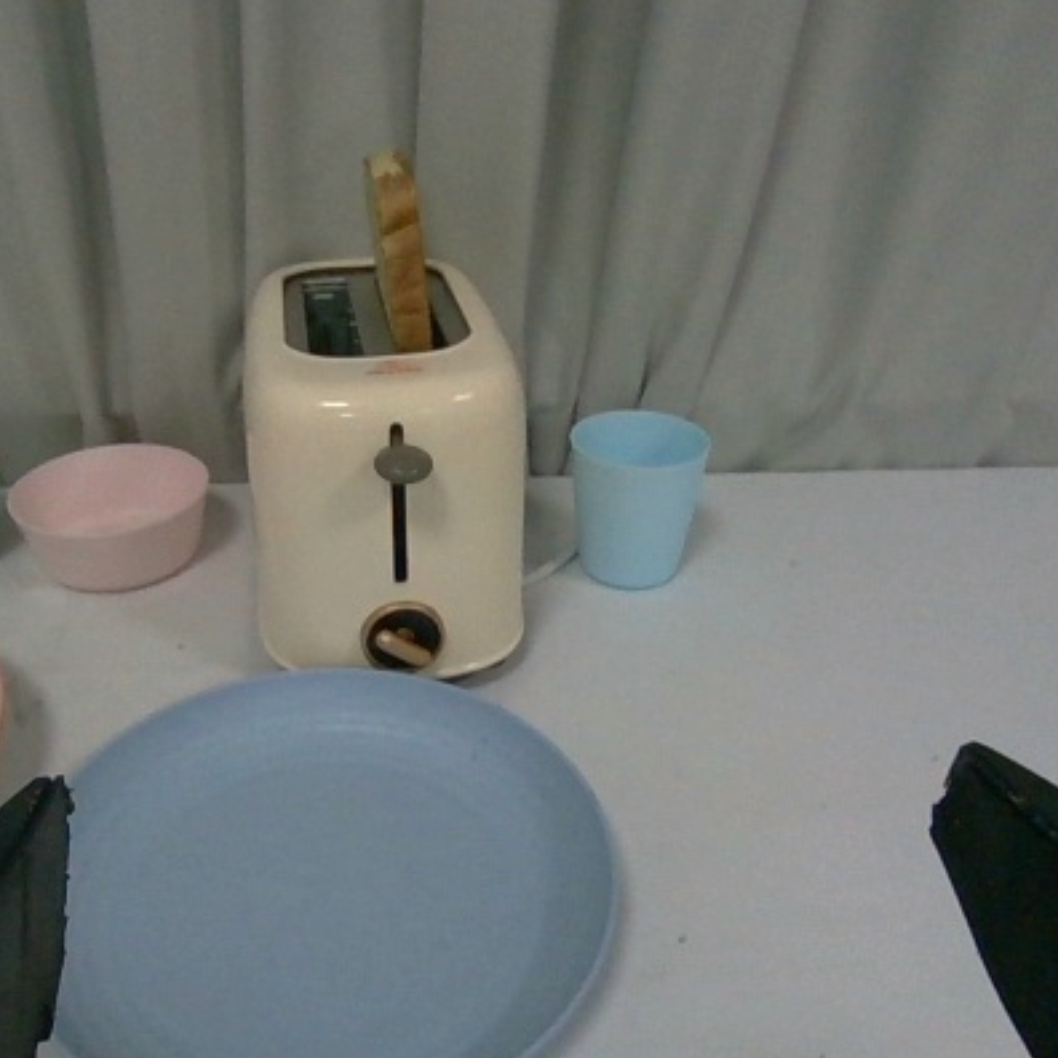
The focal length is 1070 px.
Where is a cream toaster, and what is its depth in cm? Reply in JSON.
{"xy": [388, 458], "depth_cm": 44.7}
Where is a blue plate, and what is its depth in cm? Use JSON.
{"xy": [340, 904], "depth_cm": 41.0}
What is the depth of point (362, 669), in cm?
49.7
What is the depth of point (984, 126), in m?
0.588
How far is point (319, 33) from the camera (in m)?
0.554
